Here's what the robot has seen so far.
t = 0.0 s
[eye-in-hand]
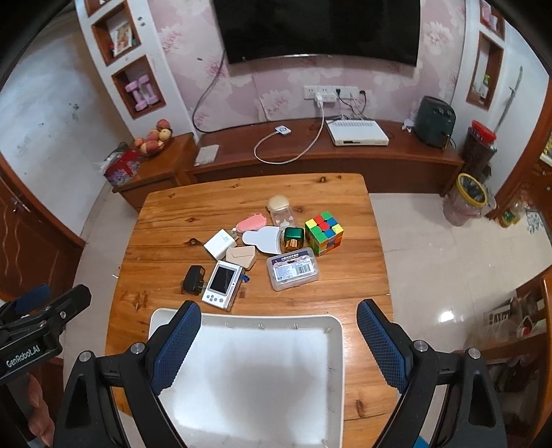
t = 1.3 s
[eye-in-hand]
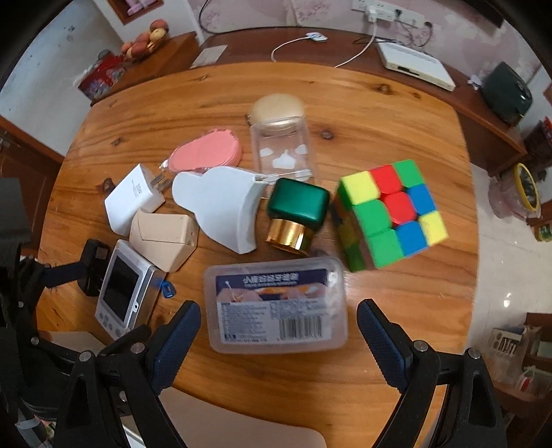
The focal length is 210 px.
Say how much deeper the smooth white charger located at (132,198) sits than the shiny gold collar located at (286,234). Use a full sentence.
Measured from the camera, the smooth white charger located at (132,198) sits behind the shiny gold collar located at (286,234) by 22 millimetres.
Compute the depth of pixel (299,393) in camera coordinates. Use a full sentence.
The distance between the camera and pixel (299,393) comes out to 136 millimetres.
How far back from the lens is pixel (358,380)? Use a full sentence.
Along the camera's viewing axis, pixel (358,380) is 133 millimetres out.
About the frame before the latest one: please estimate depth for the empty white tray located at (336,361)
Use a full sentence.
The distance from the camera to the empty white tray located at (336,361) is 266 millimetres.
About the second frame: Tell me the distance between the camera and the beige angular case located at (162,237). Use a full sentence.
The camera depth at the beige angular case located at (162,237) is 142 millimetres.
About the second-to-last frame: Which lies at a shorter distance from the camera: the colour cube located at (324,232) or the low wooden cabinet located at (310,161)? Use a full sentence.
Of the colour cube located at (324,232) and the low wooden cabinet located at (310,161), the one in front from the camera's view is the colour cube.
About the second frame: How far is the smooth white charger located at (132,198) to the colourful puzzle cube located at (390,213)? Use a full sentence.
The smooth white charger located at (132,198) and the colourful puzzle cube located at (390,213) sit about 192 millimetres from each other.
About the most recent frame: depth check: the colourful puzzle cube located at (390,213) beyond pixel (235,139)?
no
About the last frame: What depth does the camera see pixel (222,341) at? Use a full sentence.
Relative to the camera, pixel (222,341) sits at a depth of 119 millimetres.
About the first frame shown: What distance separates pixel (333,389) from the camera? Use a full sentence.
Relative to the camera, pixel (333,389) sits at a depth of 261 millimetres.
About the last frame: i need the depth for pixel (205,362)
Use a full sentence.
Measured from the camera, pixel (205,362) is 146 millimetres away.
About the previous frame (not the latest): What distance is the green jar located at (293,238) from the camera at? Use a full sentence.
The distance between the lens and the green jar located at (293,238) is 396 millimetres.
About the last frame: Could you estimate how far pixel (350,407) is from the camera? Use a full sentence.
The camera is separated from pixel (350,407) by 129 millimetres.
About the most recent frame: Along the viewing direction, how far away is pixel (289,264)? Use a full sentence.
The camera is separated from pixel (289,264) by 122 millimetres.
